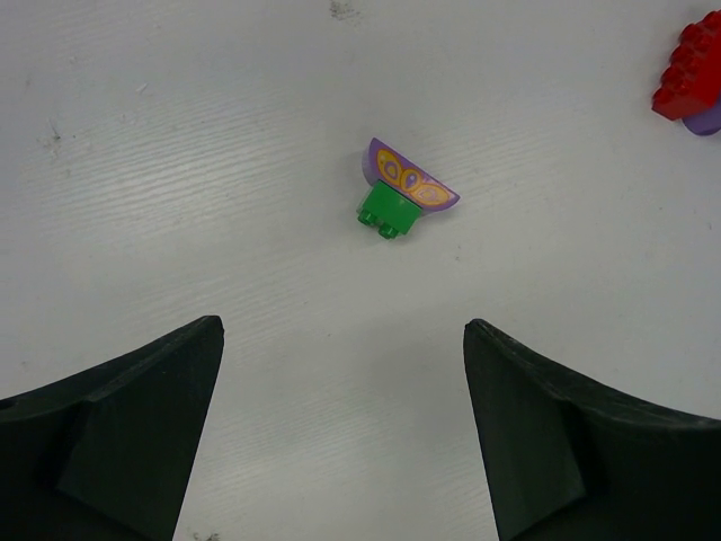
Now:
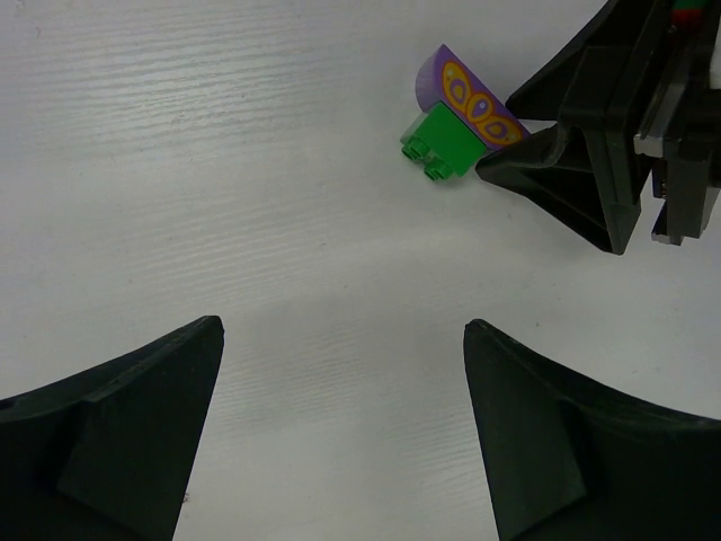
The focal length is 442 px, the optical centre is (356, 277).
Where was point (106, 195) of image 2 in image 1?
[127, 288]
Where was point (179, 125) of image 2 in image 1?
[180, 225]
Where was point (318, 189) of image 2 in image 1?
[295, 259]
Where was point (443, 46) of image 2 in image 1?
[374, 139]
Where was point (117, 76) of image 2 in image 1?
[129, 195]
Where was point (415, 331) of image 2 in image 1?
[393, 365]
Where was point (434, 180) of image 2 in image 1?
[388, 240]
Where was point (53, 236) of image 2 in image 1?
[88, 326]
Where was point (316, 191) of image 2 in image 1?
[294, 261]
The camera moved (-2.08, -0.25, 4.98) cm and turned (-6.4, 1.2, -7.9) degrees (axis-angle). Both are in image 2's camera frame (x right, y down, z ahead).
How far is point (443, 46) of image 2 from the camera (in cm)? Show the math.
Same point in image 1: (374, 139)
Lens distortion: small
Corrected for the turn = (374, 139) rotated by (6.4, -1.2, 7.9) degrees = (388, 86)
Shift in x = 388 - 443 = -55 px
Pixels from centre = 388 - 356 = 32 px
Depth = (focal length * move right - pixels from centre * move ahead) / shift = (442 * (-2.08) - 32 * 4.98) / (-55) = (-919.36 - 159.36) / (-55) = -1078.72 / (-55) = 19.6 cm
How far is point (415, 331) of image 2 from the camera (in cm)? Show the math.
Same point in image 1: (393, 365)
Lens distortion: small
Corrected for the turn = (393, 365) rotated by (6.4, -1.2, 7.9) degrees = (374, 318)
Shift in x = 374 - 415 = -41 px
Pixels from centre = 374 - 356 = 18 px
Depth = (focal length * move right - pixels from centre * move ahead) / shift = (442 * (-2.08) - 18 * 4.98) / (-41) = (-919.36 - 89.64) / (-41) = -1009 / (-41) = 24.6 cm
